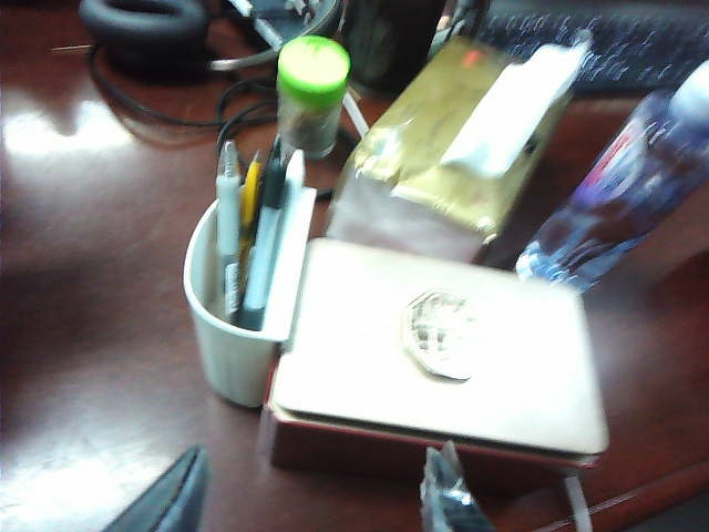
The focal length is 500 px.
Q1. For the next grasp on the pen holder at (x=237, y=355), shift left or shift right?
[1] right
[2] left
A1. 2

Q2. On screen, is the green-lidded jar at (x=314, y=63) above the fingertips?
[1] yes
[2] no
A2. 1

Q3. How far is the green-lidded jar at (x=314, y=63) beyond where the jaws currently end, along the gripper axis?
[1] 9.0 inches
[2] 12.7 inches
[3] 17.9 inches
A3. 2

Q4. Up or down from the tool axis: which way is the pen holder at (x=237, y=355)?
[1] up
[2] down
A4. 2

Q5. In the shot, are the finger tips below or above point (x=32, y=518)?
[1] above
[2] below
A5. 1

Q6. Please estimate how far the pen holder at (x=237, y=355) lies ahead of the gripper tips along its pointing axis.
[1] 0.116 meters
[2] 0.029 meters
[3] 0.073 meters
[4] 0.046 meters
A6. 1

